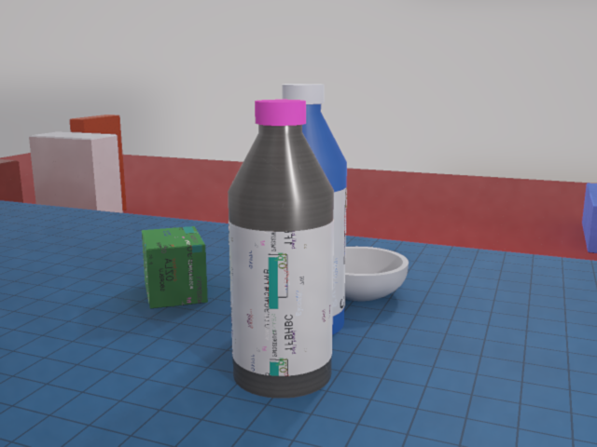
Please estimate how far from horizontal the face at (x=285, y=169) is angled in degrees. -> ~61°
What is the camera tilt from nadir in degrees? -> ~76°
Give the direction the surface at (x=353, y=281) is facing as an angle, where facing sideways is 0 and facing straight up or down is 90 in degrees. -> ~5°
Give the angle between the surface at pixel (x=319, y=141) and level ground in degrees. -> ~62°
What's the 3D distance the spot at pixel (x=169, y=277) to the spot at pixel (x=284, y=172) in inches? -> ~8.0 inches
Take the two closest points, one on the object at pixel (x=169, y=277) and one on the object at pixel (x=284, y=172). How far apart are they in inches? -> ~4.2 inches
